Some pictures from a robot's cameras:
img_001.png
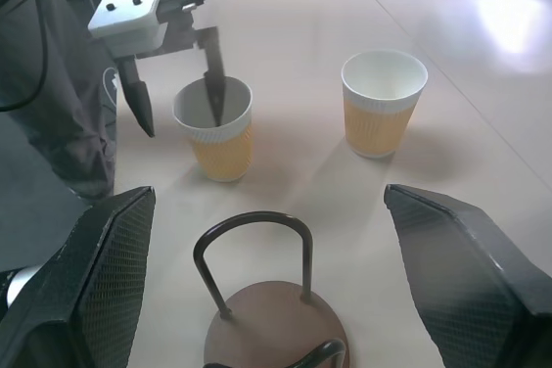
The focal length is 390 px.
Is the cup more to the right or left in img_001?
right
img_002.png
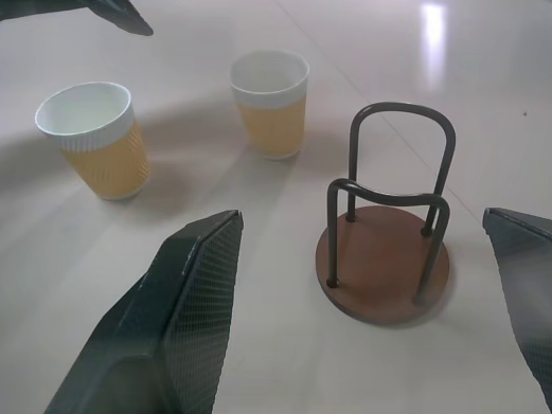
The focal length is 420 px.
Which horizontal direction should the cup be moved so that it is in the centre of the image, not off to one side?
right
